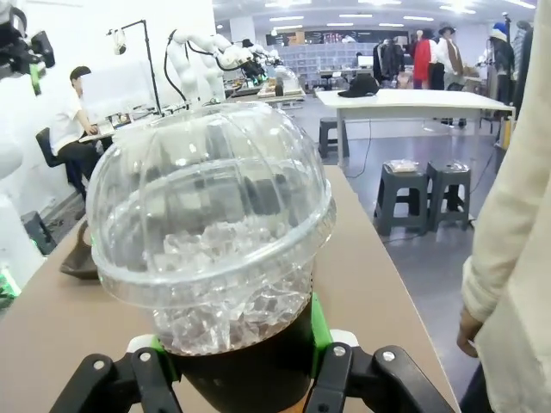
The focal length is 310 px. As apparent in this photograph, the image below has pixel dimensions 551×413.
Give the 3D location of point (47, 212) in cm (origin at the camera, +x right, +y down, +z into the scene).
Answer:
(-251.7, -2.8, 280.1)

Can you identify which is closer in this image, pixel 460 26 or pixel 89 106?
pixel 89 106

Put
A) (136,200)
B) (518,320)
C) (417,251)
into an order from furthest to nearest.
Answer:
(417,251), (518,320), (136,200)

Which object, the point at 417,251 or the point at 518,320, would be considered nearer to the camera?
the point at 518,320

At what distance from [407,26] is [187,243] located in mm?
6320

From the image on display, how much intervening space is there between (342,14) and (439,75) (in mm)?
2099

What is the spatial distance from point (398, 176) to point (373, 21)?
4552 millimetres

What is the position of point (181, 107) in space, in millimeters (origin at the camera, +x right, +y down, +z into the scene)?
(-781, -888, 2399)

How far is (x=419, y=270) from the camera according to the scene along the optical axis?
5.298 ft

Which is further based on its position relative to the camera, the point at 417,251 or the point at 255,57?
the point at 255,57

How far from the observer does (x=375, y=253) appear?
15.85 inches

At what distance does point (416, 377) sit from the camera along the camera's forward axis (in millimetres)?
78

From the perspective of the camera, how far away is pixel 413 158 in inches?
122.44

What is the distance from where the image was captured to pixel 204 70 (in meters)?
2.177

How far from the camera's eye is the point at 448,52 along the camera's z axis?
143.74 inches

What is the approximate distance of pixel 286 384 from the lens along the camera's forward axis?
0.355 feet

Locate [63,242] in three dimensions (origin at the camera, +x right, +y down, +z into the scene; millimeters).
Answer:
(-436, 57, 535)

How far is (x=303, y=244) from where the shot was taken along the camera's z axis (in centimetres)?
9.0

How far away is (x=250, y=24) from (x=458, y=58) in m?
3.562

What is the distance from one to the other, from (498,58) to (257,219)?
13.985 feet

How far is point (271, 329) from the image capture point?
91 millimetres

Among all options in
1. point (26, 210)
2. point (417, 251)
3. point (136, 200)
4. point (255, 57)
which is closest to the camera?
point (136, 200)

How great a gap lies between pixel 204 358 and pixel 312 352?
0.041m
